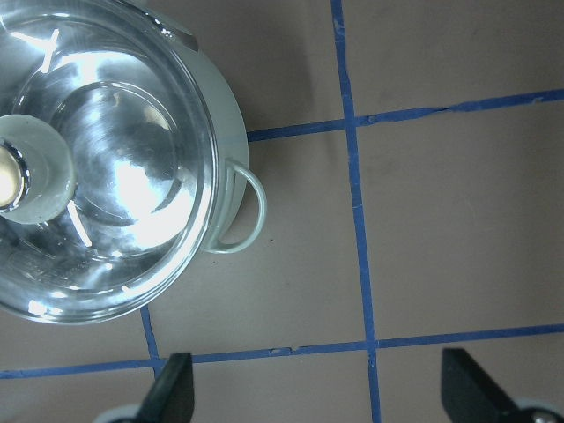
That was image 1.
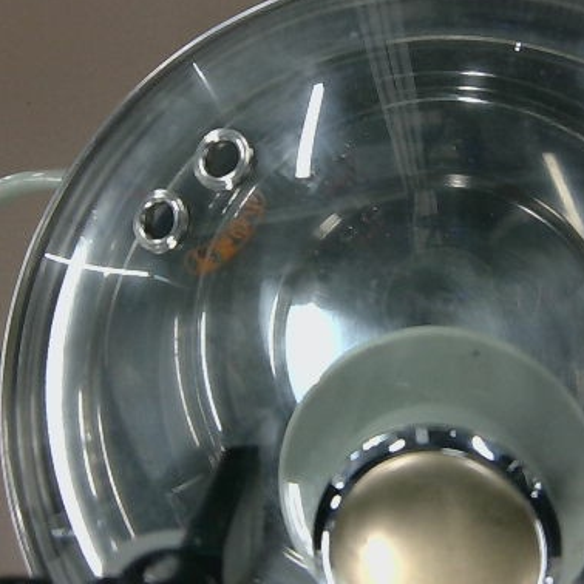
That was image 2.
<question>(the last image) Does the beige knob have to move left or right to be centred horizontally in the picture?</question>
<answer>left</answer>
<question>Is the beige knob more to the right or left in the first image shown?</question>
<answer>left</answer>
